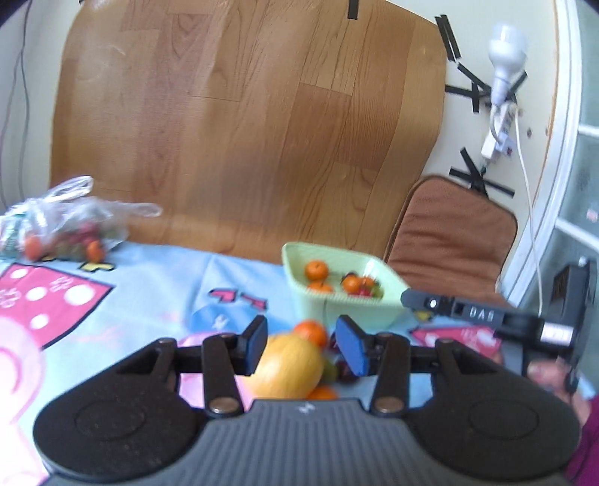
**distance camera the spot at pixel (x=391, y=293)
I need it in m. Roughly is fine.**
0.41 m

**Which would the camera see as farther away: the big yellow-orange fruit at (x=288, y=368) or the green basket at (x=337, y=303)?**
the green basket

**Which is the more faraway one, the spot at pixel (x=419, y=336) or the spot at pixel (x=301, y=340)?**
the spot at pixel (x=419, y=336)

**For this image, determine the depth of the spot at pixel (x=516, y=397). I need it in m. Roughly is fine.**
0.05 m

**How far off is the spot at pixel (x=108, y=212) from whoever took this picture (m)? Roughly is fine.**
0.35 m

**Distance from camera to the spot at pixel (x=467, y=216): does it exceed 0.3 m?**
yes

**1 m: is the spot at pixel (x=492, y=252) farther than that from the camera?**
no

